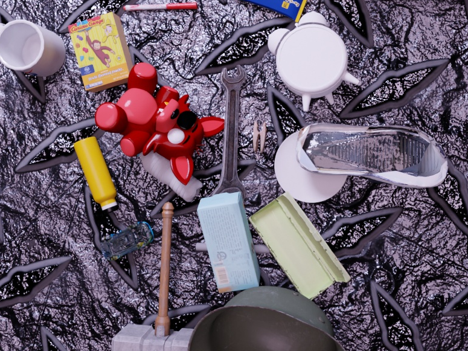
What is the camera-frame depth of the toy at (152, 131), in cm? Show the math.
Opposite edges: (97, 108), (191, 178)
Real span across the line of sight ≈ 21.1 cm
Span in the image = sqrt((191 - 97)^2 + (178 - 108)^2) = 117 px
Focal length ≈ 550 px
Depth = focal length * real span / span in the image = 550 * 21.1 / 117 = 99.2 cm
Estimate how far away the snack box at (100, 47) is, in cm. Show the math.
Opposite edges: (91, 17), (112, 87)
Real span across the line of sight ≈ 13.6 cm
Span in the image = sqrt((112 - 91)^2 + (87 - 17)^2) = 73 px
Depth = focal length * real span / span in the image = 550 * 13.6 / 73 = 102.5 cm
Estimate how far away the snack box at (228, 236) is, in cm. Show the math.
Opposite edges: (217, 193), (240, 290)
Real span across the line of sight ≈ 17.6 cm
Span in the image = sqrt((240 - 217)^2 + (290 - 193)^2) = 100 px
Depth = focal length * real span / span in the image = 550 * 17.6 / 100 = 96.8 cm
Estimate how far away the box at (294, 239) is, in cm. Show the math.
Opposite edges: (267, 204), (327, 288)
Real span across the line of sight ≈ 18.2 cm
Span in the image = sqrt((327 - 267)^2 + (288 - 204)^2) = 103 px
Depth = focal length * real span / span in the image = 550 * 18.2 / 103 = 97.2 cm
